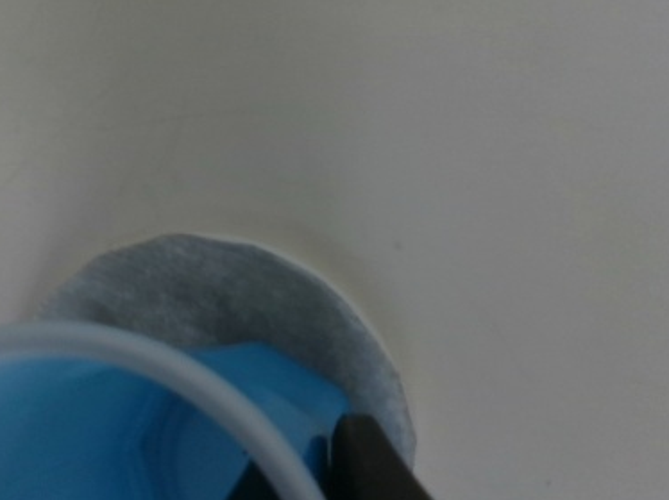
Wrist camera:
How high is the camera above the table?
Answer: The camera is at 0.161 m.
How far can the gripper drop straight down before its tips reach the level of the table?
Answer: The drop is 0.048 m.
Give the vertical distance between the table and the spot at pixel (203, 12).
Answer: Its height is 0.000 m.
